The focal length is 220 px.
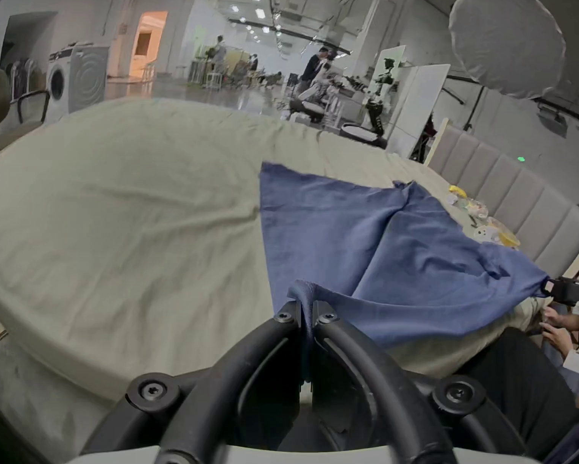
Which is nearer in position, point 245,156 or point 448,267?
point 448,267

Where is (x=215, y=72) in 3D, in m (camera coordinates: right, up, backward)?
(-2.000, 3.982, -4.315)

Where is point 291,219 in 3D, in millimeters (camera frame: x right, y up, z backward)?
(2, 20, -347)

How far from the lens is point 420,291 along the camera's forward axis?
268 millimetres

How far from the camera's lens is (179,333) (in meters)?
0.172

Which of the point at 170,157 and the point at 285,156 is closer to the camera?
the point at 170,157

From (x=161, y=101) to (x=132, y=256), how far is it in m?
0.951

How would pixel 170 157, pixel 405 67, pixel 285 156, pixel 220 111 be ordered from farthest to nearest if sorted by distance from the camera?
1. pixel 405 67
2. pixel 220 111
3. pixel 285 156
4. pixel 170 157

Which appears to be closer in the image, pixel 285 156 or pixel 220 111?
pixel 285 156

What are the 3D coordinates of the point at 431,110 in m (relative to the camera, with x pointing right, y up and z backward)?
(1.874, 1.576, -2.114)

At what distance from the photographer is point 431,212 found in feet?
1.628

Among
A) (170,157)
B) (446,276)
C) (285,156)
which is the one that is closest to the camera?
(446,276)

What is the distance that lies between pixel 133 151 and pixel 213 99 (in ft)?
14.013

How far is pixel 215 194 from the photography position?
34.6cm

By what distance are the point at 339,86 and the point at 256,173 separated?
3.970 m

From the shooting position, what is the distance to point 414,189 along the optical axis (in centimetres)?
57.9

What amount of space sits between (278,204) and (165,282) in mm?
225

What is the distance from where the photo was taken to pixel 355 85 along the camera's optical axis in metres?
2.408

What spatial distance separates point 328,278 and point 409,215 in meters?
0.291

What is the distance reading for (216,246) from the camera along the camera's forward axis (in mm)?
266

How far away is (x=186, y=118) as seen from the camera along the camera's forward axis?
634mm

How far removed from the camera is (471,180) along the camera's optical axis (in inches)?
34.44

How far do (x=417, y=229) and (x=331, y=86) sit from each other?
13.389 feet
